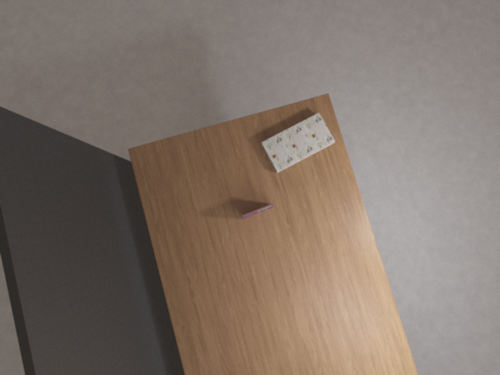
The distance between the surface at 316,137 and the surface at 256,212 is 37.5cm.
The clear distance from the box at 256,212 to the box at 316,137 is 12.3cm.
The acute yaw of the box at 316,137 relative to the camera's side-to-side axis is 28 deg.
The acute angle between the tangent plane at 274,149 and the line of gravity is 90 deg.
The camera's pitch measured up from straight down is 5 deg.
